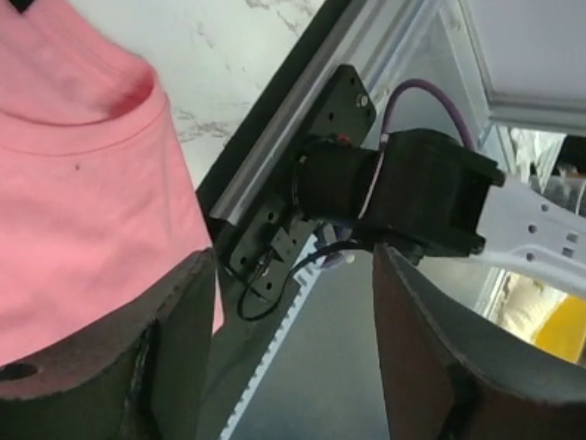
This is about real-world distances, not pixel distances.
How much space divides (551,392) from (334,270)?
1.559 ft

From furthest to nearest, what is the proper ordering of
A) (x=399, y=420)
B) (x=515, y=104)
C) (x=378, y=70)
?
(x=515, y=104), (x=378, y=70), (x=399, y=420)

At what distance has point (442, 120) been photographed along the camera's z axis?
2.133ft

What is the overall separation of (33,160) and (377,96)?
1.057 feet

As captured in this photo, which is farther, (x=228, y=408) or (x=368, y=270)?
(x=368, y=270)

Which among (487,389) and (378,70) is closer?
(487,389)

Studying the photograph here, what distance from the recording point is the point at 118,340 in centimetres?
8.8

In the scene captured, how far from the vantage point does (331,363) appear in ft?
1.860

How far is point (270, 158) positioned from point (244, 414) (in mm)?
208

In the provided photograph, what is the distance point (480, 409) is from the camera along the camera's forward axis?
0.064 m

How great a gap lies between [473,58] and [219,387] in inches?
18.79

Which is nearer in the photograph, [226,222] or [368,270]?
[226,222]

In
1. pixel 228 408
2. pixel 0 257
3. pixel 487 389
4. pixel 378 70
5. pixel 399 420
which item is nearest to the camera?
pixel 487 389

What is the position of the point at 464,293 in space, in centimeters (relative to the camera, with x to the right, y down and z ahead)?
(23.4, 9.9, 79.3)

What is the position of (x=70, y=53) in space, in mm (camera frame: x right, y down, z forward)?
(-116, -86, 295)

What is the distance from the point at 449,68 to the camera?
0.632 metres

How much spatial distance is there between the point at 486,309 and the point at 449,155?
0.568m

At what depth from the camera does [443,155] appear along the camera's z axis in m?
0.371

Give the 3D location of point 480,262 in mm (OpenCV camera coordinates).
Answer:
(124, 28, 383)

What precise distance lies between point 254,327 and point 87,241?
17.3 centimetres

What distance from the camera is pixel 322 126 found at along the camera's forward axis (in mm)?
464

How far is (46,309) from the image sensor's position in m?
0.317

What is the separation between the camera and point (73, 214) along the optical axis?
1.047 ft
